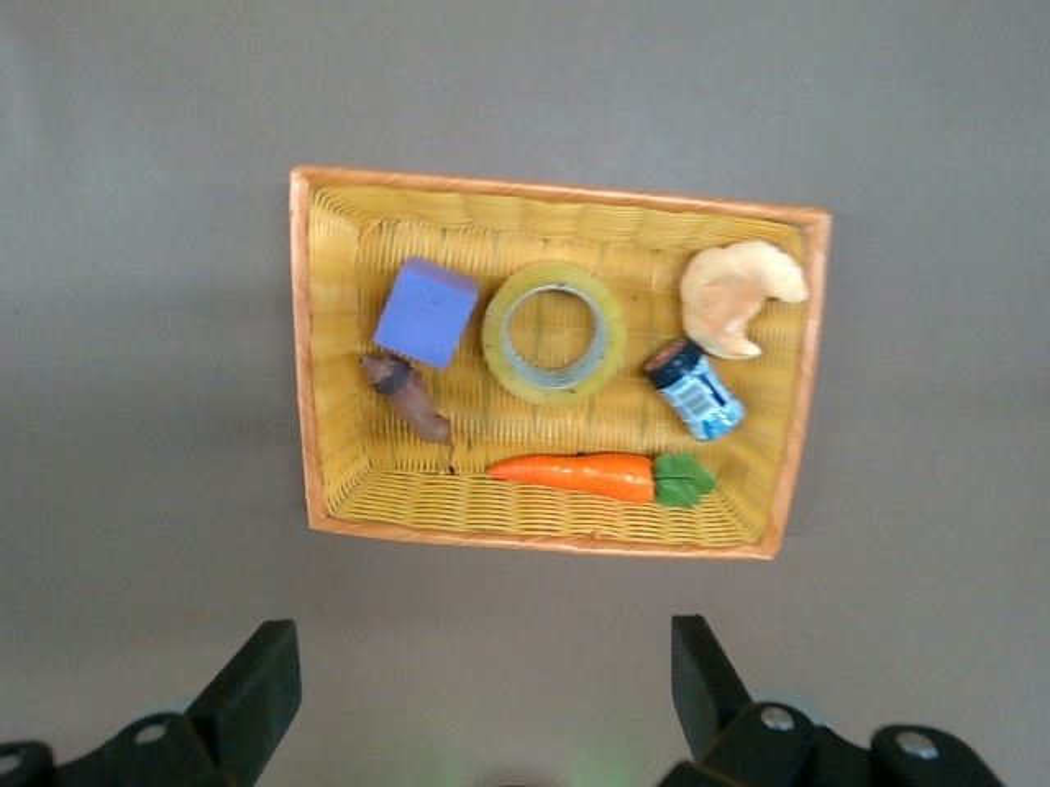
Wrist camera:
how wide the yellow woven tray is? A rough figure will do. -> approximately 397 mm
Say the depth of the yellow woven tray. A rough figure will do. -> approximately 551 mm
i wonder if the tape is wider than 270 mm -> no
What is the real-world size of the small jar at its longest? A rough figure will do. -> approximately 86 mm
